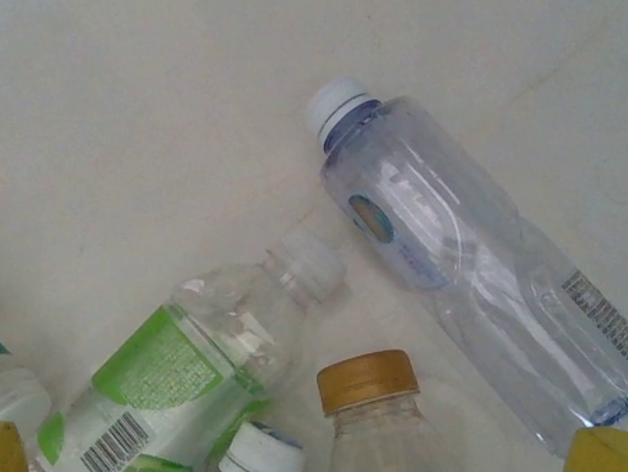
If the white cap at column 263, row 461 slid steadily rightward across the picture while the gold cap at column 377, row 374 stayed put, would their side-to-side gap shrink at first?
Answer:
yes
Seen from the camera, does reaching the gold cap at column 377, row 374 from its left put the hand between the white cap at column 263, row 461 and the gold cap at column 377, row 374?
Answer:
yes
